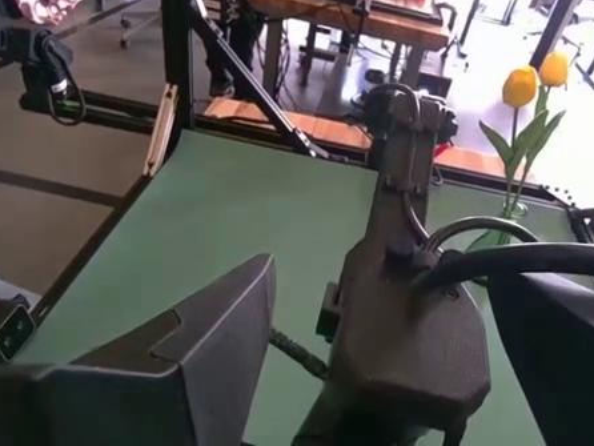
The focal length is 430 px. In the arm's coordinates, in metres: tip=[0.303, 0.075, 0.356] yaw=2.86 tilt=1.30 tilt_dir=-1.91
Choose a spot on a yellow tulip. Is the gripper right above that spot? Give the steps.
Yellow tulip: at (521, 81)
Where the gripper would land: below the image
Error right in the image ≈ 0.172 m
Error up in the image ≈ 0.341 m
Image right, in the arm's axes = (cos(yaw), sin(yaw)) = (cos(2.86), sin(2.86)) = (-0.961, 0.278)
Image up, in the arm's axes = (-sin(yaw), cos(yaw)) = (-0.278, -0.961)
Move = error right · image right + error up · image up = 0.172 · (-0.961, 0.278) + 0.341 · (-0.278, -0.961) = (-0.260, -0.280) m
Goal = tip + move = (0.303, 0.075) + (-0.260, -0.280) = (0.043, -0.205) m
Distance to move = √((-0.260)² + (-0.280)²) = 0.382 m
Lined up (within 0.02 m)? 0.382 ≥ 0.02, so no
